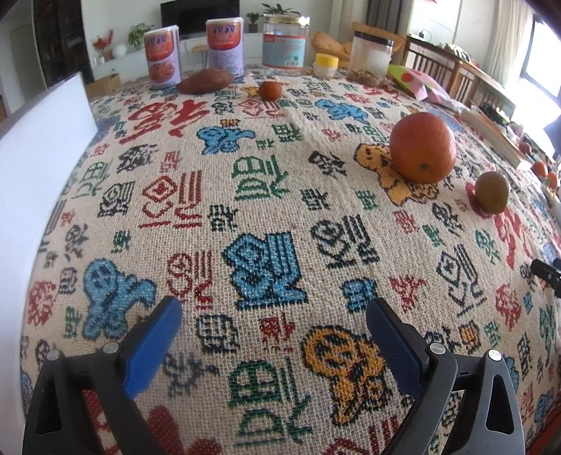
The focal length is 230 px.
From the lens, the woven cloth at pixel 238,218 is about 15.6 centimetres away.
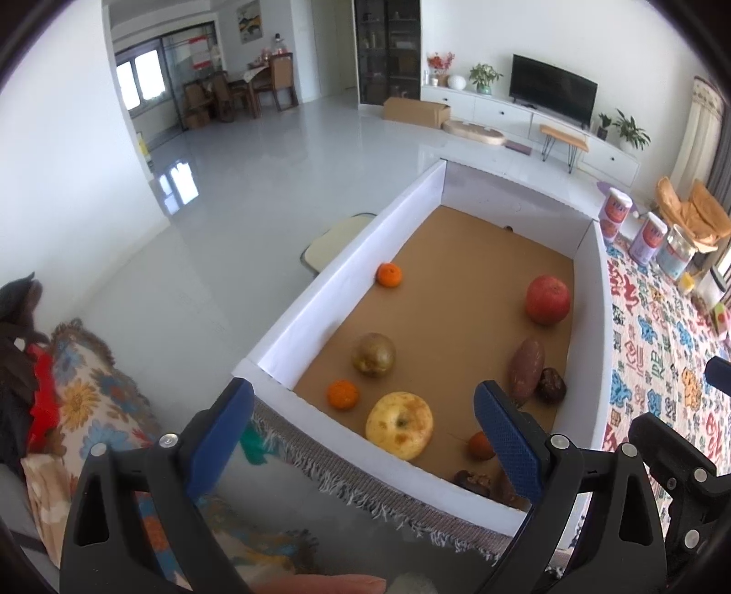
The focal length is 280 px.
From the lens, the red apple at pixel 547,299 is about 30.1 centimetres away.
